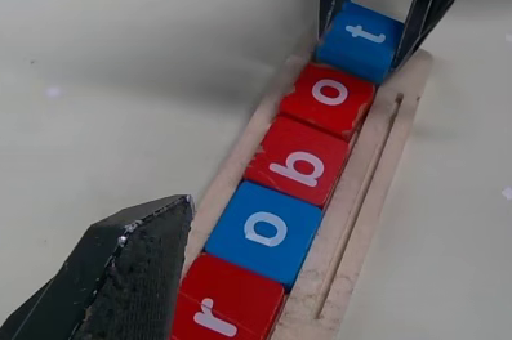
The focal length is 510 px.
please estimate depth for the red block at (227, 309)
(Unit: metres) 0.148 metres
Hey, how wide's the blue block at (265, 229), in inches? 1.2 inches
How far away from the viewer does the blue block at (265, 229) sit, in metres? 0.164 metres
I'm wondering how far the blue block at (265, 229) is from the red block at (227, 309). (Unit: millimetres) 29 millimetres
